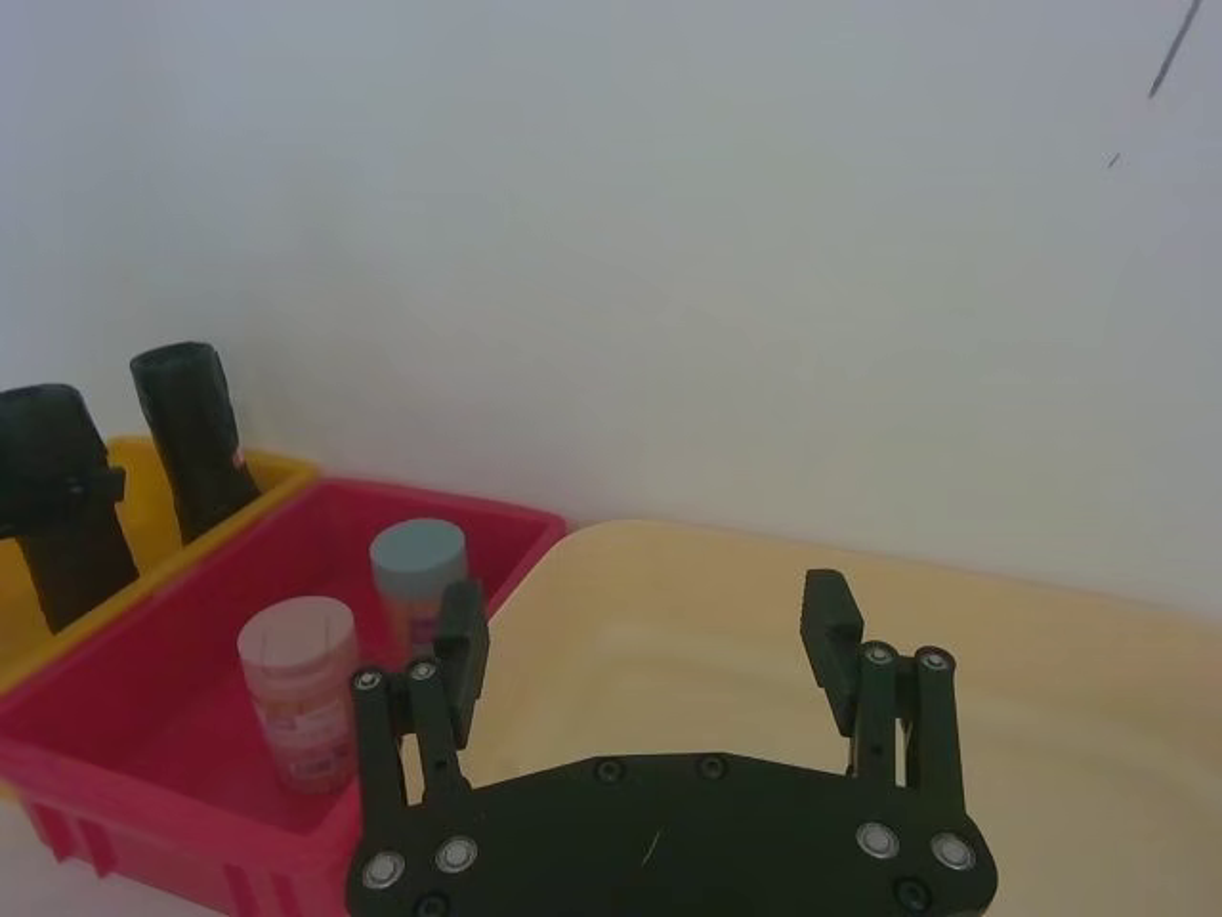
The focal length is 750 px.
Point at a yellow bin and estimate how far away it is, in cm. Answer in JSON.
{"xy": [146, 511], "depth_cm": 51.2}
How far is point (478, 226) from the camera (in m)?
0.409
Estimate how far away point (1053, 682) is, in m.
0.383
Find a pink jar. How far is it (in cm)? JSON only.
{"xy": [298, 644], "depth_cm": 32.6}
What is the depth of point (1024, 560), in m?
0.377
